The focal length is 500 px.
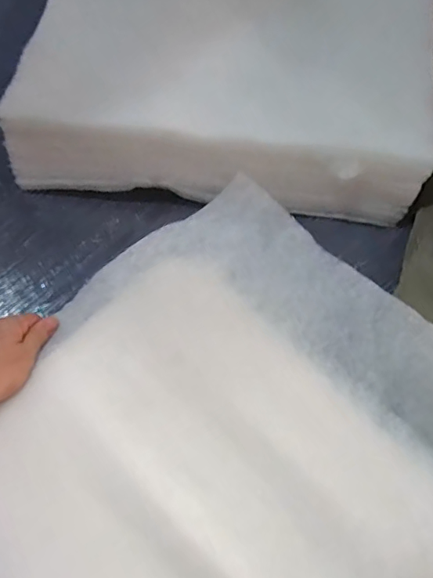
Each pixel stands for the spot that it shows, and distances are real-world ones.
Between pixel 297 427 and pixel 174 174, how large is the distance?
1.158 ft

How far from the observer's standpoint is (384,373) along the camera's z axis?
0.56m

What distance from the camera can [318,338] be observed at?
574mm

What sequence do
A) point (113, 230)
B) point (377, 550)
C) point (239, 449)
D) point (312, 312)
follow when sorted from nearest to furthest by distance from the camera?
point (377, 550) → point (239, 449) → point (312, 312) → point (113, 230)

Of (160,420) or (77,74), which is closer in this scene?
(160,420)

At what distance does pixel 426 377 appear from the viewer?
539 millimetres

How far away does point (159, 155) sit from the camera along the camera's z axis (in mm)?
640

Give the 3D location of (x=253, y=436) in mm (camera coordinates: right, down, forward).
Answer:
(37, 153, 531)

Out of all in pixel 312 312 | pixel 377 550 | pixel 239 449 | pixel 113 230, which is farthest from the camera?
pixel 113 230

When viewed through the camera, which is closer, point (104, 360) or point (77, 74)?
point (104, 360)

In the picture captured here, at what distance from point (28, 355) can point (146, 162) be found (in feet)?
0.94

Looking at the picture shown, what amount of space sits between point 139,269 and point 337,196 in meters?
0.28

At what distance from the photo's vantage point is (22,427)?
1.713ft

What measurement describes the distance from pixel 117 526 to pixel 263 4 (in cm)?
67.1

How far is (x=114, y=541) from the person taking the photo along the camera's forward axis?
1.618 ft

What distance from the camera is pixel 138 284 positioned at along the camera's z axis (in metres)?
0.58

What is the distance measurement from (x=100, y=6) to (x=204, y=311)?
432 millimetres

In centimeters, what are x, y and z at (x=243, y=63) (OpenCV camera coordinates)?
(3.6, -30.1, 65.0)

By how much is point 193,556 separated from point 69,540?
0.398 ft

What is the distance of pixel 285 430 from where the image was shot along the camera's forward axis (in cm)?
53.2

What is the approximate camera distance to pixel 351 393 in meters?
0.55

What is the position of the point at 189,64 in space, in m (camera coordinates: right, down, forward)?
(-0.036, -0.294, 0.633)
